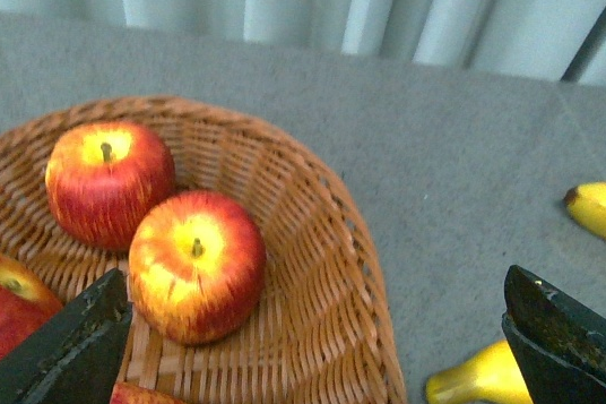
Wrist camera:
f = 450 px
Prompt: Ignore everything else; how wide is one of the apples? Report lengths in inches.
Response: 2.5

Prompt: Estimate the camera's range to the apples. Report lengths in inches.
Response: 8.0

